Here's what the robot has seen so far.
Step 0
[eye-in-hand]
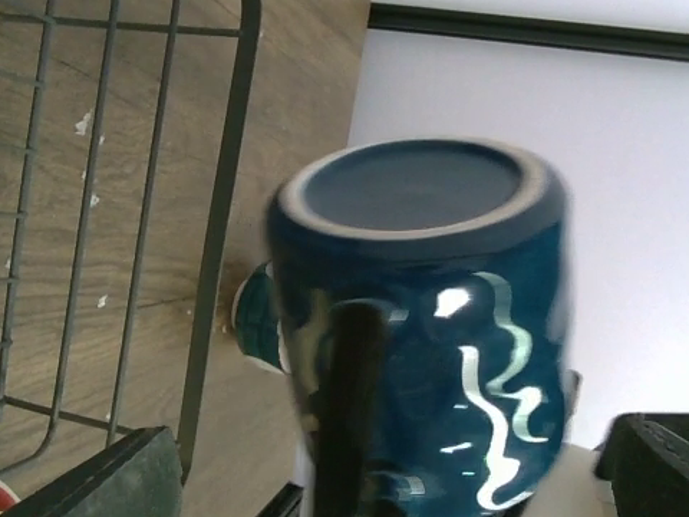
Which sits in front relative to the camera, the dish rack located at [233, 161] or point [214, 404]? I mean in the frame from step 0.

The dish rack located at [233, 161].

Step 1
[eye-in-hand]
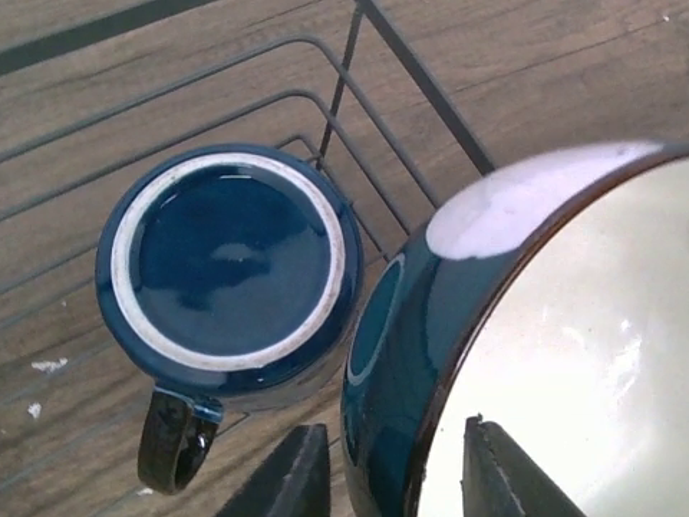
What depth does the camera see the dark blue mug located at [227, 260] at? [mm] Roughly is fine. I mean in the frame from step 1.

Approx. 179 millimeters.

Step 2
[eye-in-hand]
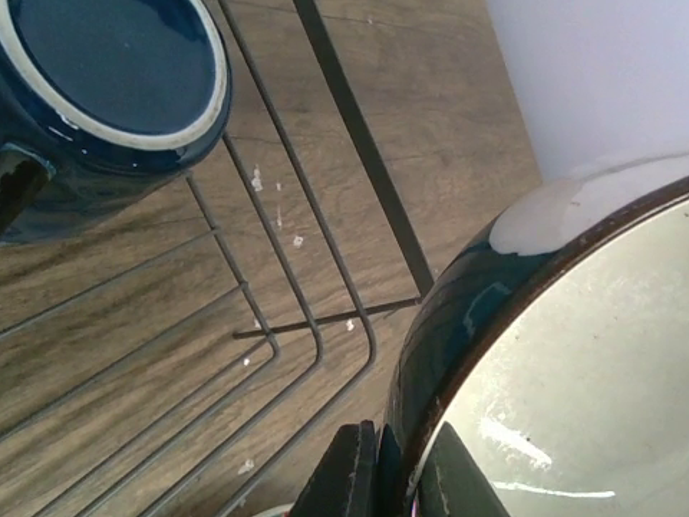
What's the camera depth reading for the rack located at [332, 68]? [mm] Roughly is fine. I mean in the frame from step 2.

Approx. 234 millimeters.

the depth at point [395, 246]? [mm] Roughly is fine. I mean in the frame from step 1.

Approx. 297 millimeters.

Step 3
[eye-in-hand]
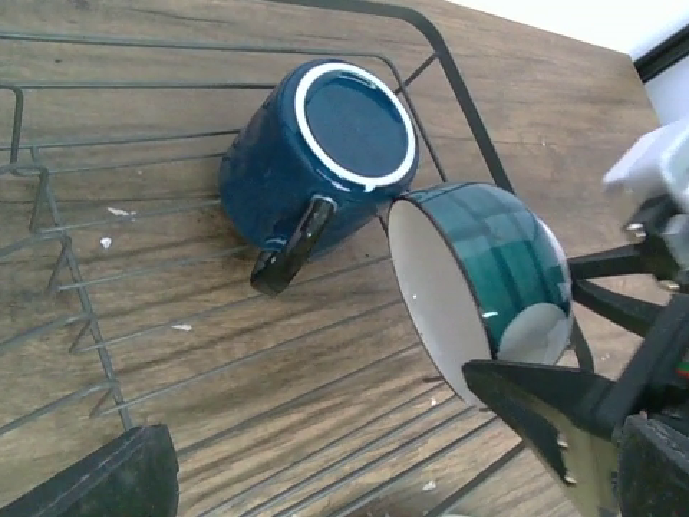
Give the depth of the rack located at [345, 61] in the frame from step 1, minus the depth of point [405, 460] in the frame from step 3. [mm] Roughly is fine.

-117 millimeters.

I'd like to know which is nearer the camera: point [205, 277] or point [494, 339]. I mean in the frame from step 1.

Point [494, 339].

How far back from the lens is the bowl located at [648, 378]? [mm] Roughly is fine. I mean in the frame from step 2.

Approx. 114 millimeters.

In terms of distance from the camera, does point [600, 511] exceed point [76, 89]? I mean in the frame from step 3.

No.

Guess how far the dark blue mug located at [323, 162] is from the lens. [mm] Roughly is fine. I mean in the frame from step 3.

Approx. 255 millimeters.

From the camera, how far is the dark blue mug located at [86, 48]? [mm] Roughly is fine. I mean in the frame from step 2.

Approx. 162 millimeters.

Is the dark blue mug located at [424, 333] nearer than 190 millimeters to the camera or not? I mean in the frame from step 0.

Yes.

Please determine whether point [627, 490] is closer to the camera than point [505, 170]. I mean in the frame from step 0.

Yes.

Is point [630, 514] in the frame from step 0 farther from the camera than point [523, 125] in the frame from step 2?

No.

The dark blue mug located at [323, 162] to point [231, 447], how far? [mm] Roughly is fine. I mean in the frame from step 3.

Approx. 158 millimeters.

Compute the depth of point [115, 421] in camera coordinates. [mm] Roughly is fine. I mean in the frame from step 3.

Approx. 280 millimeters.

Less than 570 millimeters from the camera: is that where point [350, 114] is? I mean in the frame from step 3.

Yes.

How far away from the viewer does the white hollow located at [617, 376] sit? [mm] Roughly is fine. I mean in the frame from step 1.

Approx. 149 millimeters.

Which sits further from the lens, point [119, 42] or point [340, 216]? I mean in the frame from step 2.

Point [340, 216].

